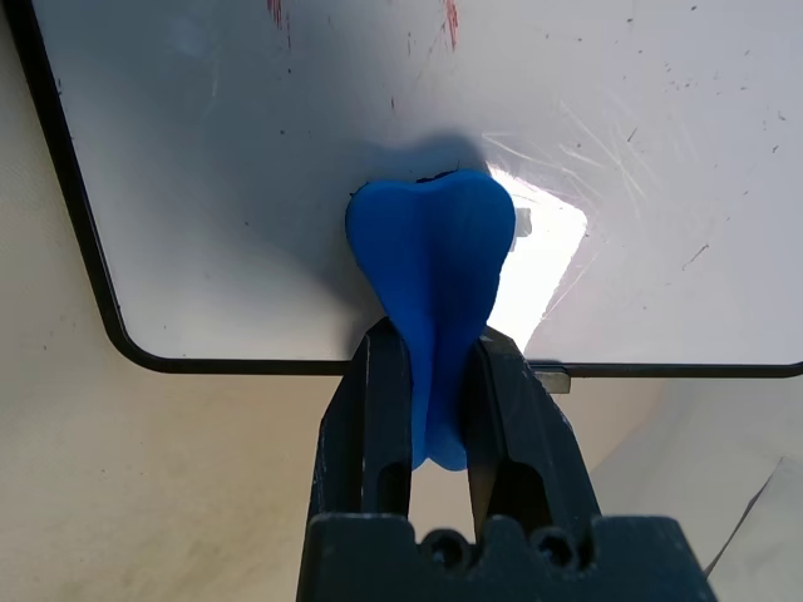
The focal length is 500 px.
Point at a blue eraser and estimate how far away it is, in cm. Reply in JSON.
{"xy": [433, 245], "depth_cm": 10.2}
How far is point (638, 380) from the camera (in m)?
0.159
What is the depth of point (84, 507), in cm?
15.0
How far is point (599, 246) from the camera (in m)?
0.126
